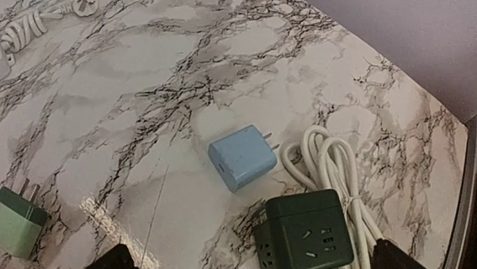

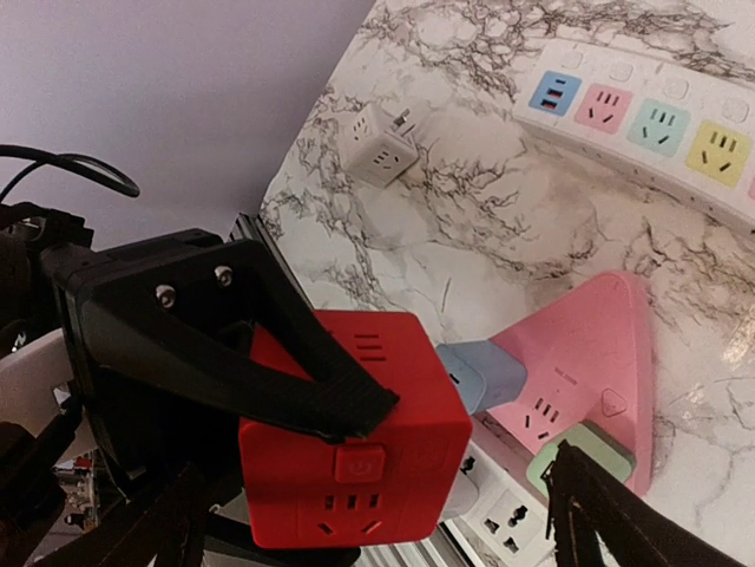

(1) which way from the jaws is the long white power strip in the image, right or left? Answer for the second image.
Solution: Right.
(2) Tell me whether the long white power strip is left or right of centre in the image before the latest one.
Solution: Left.
